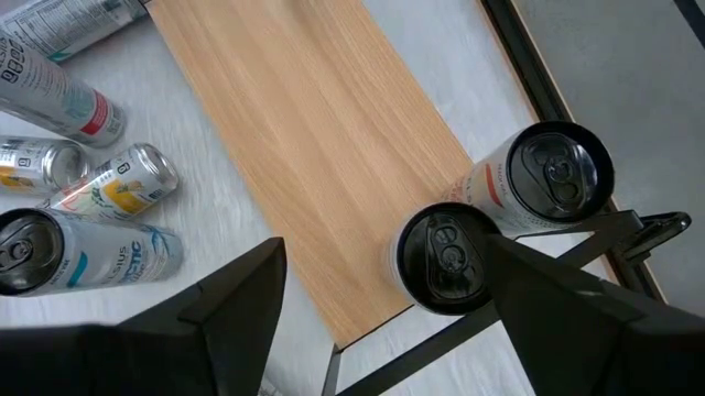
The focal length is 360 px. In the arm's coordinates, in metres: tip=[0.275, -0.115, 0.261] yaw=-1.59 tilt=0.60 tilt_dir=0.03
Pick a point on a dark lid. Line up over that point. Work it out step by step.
Dark lid: pixel (442, 241)
Spot straight below the gripper: (368, 276)
Error right in the image ≈ 0.033 m
Error up in the image ≈ 0.013 m
Image right, in the arm's axes = (cos(yaw), sin(yaw)) = (cos(-1.59), sin(-1.59)) = (-0.019, -1.000)
Image up, in the arm's axes = (-sin(yaw), cos(yaw)) = (1.000, -0.019)
Move = error right * image right + error up * image up = 0.033 * (-0.019, -1.000) + 0.013 * (1.000, -0.019) = (0.012, -0.033) m
New position = tip + move = (0.275, -0.115) + (0.012, -0.033) = (0.287, -0.148) m
Length of the move = sqrt(0.012^2 + (-0.033)^2) = 0.035 m
Lined up before moving (within 0.02 m)? 0.035 >= 0.02, so no
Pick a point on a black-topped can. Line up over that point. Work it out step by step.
Black-topped can: pixel (540, 186)
Spot straight below the gripper: (368, 276)
Error right in the image ≈ 0.083 m
Error up in the image ≈ 0.041 m
Image right, in the arm's axes = (cos(yaw), sin(yaw)) = (cos(-1.59), sin(-1.59)) = (-0.019, -1.000)
Image up, in the arm's axes = (-sin(yaw), cos(yaw)) = (1.000, -0.019)
Move = error right * image right + error up * image up = 0.083 * (-0.019, -1.000) + 0.041 * (1.000, -0.019) = (0.039, -0.084) m
New position = tip + move = (0.275, -0.115) + (0.039, -0.084) = (0.314, -0.199) m
Length of the move = sqrt(0.039^2 + (-0.084)^2) = 0.093 m
Lined up before moving (within 0.02 m)? 0.093 >= 0.02, so no
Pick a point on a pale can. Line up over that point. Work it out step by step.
Pale can: pixel (67, 253)
Spot straight below the gripper: (368, 276)
Error right in the image ≈ -0.190 m
Error up in the image ≈ 0.009 m
Image right, in the arm's axes = (cos(yaw), sin(yaw)) = (cos(-1.59), sin(-1.59)) = (-0.019, -1.000)
Image up, in the arm's axes = (-sin(yaw), cos(yaw)) = (1.000, -0.019)
Move = error right * image right + error up * image up = -0.190 * (-0.019, -1.000) + 0.009 * (1.000, -0.019) = (0.013, 0.190) m
New position = tip + move = (0.275, -0.115) + (0.013, 0.190) = (0.288, 0.075) m
Length of the move = sqrt(0.013^2 + 0.190^2) = 0.190 m
Lined up before moving (within 0.02 m)? 0.190 >= 0.02, so no
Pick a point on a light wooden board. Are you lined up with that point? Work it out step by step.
Light wooden board: pixel (348, 155)
Spot straight below the gripper: (368, 276)
Error right in the image ≈ -0.018 m
Error up in the image ≈ 0.113 m
Image right, in the arm's axes = (cos(yaw), sin(yaw)) = (cos(-1.59), sin(-1.59)) = (-0.019, -1.000)
Image up, in the arm's axes = (-sin(yaw), cos(yaw)) = (1.000, -0.019)
Move = error right * image right + error up * image up = -0.018 * (-0.019, -1.000) + 0.113 * (1.000, -0.019) = (0.113, 0.016) m
New position = tip + move = (0.275, -0.115) + (0.113, 0.016) = (0.388, -0.099) m
Length of the move = sqrt(0.113^2 + 0.016^2) = 0.114 m
Lined up (within 0.02 m)? 0.114 >= 0.02, so no
